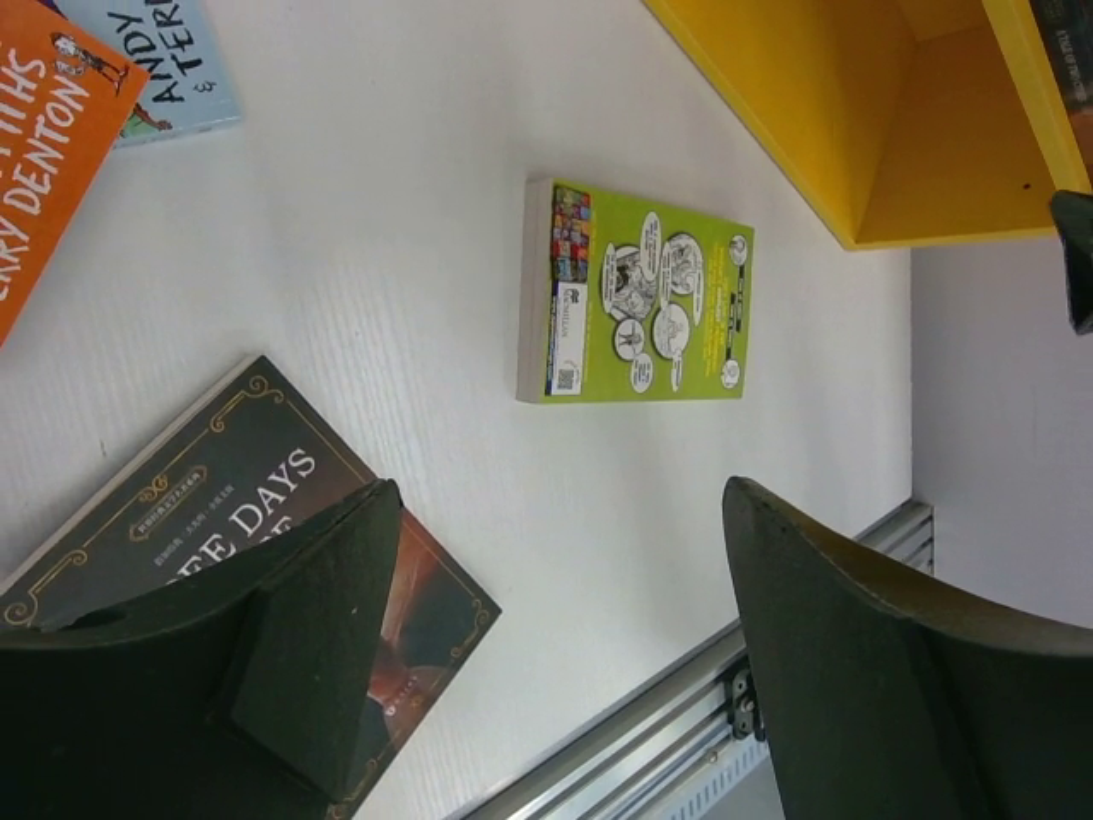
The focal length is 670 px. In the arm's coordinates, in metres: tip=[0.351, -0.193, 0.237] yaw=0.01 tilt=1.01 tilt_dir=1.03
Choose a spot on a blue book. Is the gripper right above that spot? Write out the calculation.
Blue book: at (164, 35)
Where the gripper would land: (281, 429)
Offset right in the image ≈ -0.044 m
Offset up in the image ≈ 0.161 m
Image right, in the arm's axes = (cos(yaw), sin(yaw)) = (cos(0.01), sin(0.01)) = (1.000, 0.010)
Image up, in the arm's axes = (-sin(yaw), cos(yaw)) = (-0.010, 1.000)
Move = offset right × image right + offset up × image up = -0.044 × (1.000, 0.010) + 0.161 × (-0.010, 1.000) = (-0.046, 0.161) m
Goal = tip + move = (0.351, -0.193) + (-0.046, 0.161) = (0.305, -0.032) m
Distance to move = √((-0.046)² + 0.161²) = 0.167 m
Lined up (within 0.02 m)? 0.167 ≥ 0.02, so no
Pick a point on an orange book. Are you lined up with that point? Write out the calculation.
Orange book: at (70, 93)
Where the gripper would land: (281, 429)
Offset right in the image ≈ -0.077 m
Offset up in the image ≈ 0.124 m
Image right, in the arm's axes = (cos(yaw), sin(yaw)) = (cos(0.01), sin(0.01)) = (1.000, 0.010)
Image up, in the arm's axes = (-sin(yaw), cos(yaw)) = (-0.010, 1.000)
Move = offset right × image right + offset up × image up = -0.077 × (1.000, 0.010) + 0.124 × (-0.010, 1.000) = (-0.078, 0.123) m
Goal = tip + move = (0.351, -0.193) + (-0.078, 0.123) = (0.273, -0.070) m
Distance to move = √((-0.078)² + 0.123²) = 0.146 m
Lined up (within 0.02 m)? 0.146 ≥ 0.02, so no
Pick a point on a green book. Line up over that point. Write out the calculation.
Green book: at (636, 294)
Where the gripper would land: (281, 429)
Offset right in the image ≈ 0.220 m
Offset up in the image ≈ 0.075 m
Image right, in the arm's axes = (cos(yaw), sin(yaw)) = (cos(0.01), sin(0.01)) = (1.000, 0.010)
Image up, in the arm's axes = (-sin(yaw), cos(yaw)) = (-0.010, 1.000)
Move = offset right × image right + offset up × image up = 0.220 × (1.000, 0.010) + 0.075 × (-0.010, 1.000) = (0.219, 0.077) m
Goal = tip + move = (0.351, -0.193) + (0.219, 0.077) = (0.570, -0.116) m
Distance to move = √(0.219² + 0.077²) = 0.232 m
Already lined up (within 0.02 m)? 0.232 ≥ 0.02, so no
